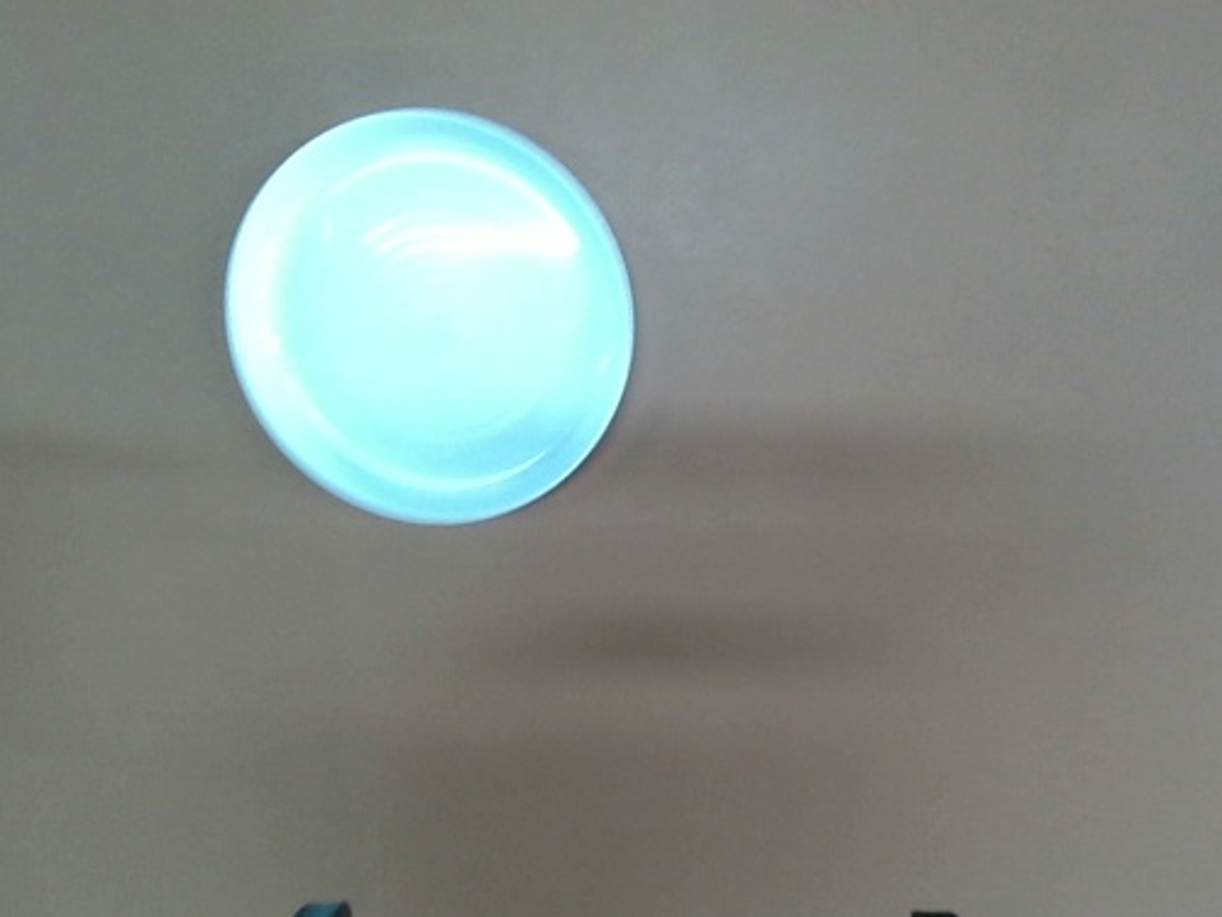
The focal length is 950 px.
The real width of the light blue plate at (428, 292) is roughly 18.9 centimetres.
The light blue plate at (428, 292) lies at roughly 45.0 centimetres from the camera.
